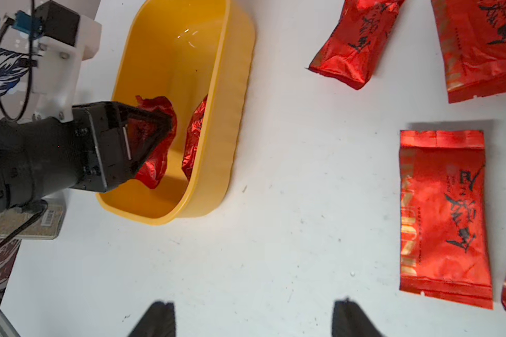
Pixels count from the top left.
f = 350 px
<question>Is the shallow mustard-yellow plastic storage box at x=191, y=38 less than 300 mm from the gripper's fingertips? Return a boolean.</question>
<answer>False</answer>
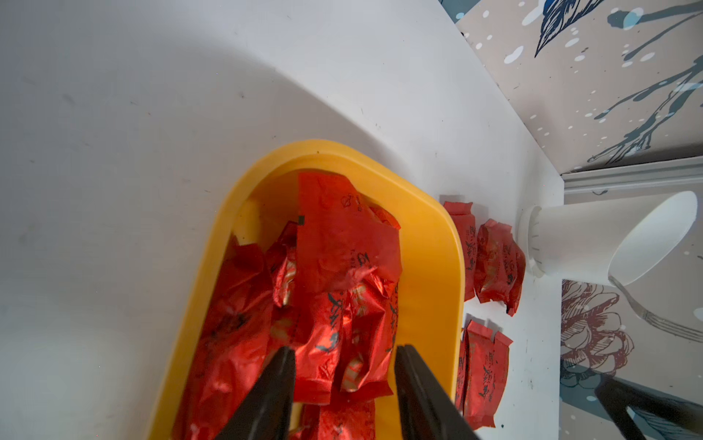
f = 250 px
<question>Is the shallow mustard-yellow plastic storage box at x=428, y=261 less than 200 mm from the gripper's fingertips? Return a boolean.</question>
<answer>True</answer>
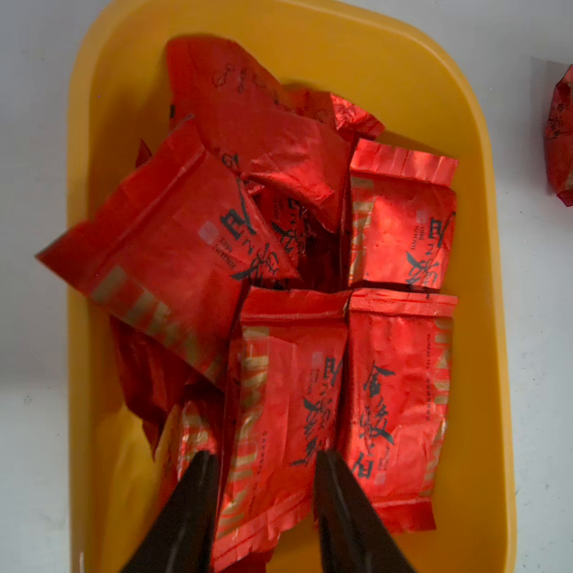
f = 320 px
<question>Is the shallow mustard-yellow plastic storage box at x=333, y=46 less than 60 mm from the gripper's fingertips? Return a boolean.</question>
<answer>False</answer>
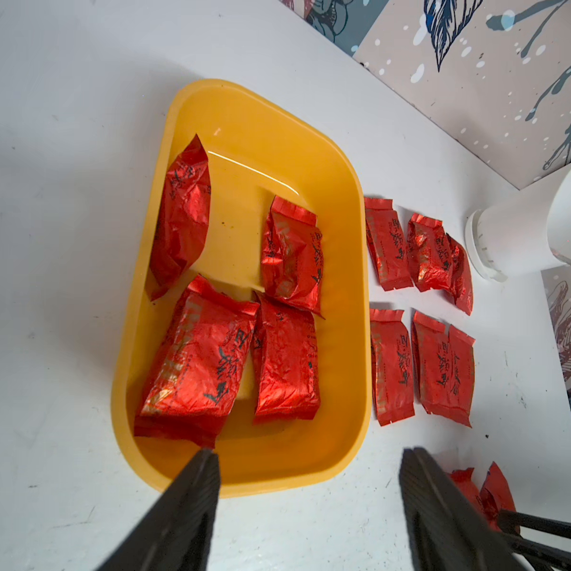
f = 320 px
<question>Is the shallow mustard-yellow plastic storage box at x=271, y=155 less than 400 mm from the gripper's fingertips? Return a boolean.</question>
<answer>True</answer>
